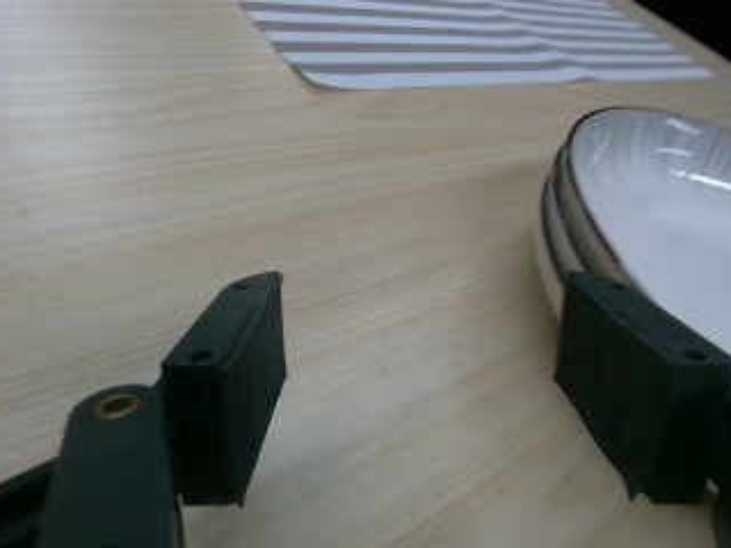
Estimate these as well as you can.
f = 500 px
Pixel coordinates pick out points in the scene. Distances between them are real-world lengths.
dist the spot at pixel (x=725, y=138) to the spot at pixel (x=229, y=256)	22.2 cm.
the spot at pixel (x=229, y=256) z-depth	16.1 cm.
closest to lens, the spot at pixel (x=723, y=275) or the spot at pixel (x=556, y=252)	The spot at pixel (x=556, y=252).
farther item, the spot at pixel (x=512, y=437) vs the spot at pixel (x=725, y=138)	The spot at pixel (x=725, y=138).
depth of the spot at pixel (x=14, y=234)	14.4 cm.
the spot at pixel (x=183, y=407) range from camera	6.9 cm.
